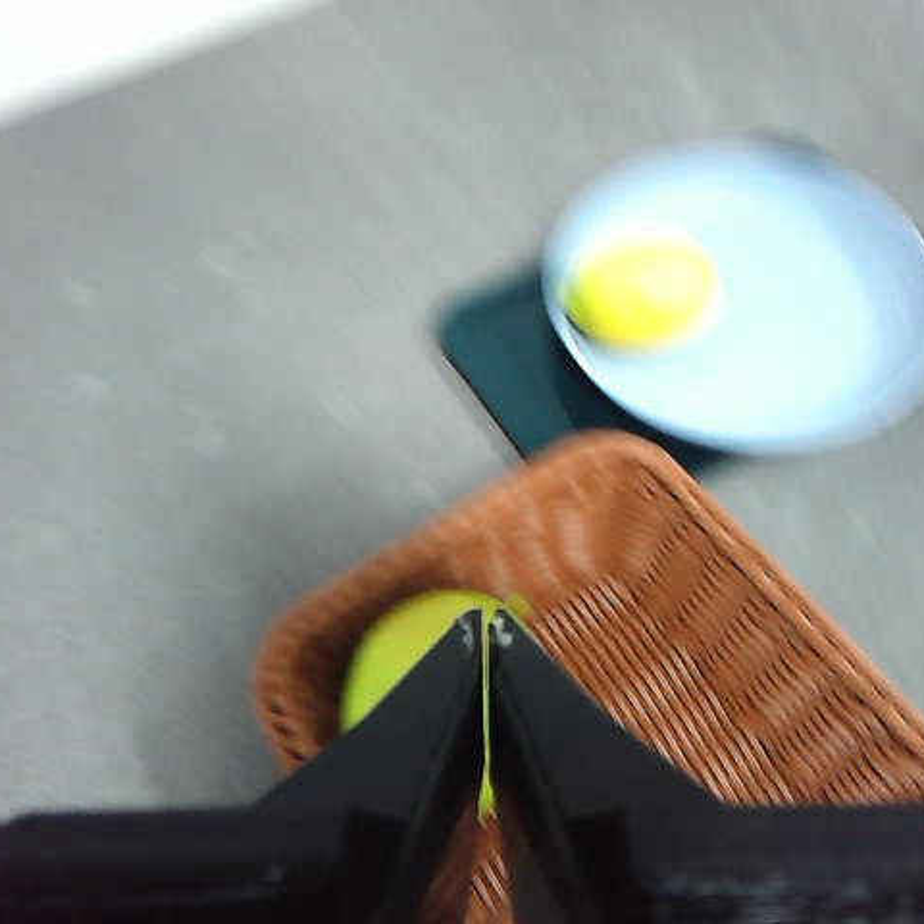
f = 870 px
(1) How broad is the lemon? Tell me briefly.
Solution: The lemon measures 0.06 m across.
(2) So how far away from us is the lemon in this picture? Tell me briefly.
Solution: The depth of the lemon is 0.44 m.
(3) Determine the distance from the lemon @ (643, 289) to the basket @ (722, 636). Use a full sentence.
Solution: As the crow flies, the lemon to the basket is 0.18 m.
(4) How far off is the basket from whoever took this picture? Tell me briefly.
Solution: The basket lies at roughly 0.36 m from the camera.
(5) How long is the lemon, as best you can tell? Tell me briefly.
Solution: Physically, the lemon is about 0.08 m in length.
